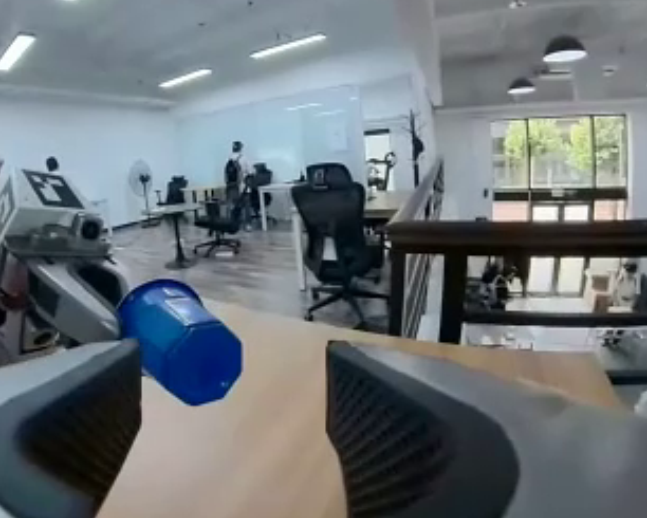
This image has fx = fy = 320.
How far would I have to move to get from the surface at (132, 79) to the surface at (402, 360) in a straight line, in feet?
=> around 23.6 ft
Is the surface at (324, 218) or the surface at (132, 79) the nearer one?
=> the surface at (324, 218)
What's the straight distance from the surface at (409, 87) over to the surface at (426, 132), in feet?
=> around 2.6 ft
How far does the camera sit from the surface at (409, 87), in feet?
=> around 16.1 ft
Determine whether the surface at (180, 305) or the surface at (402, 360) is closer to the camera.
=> the surface at (402, 360)
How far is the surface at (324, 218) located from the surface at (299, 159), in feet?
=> around 12.5 ft
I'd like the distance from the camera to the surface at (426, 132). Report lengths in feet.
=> around 16.9 ft
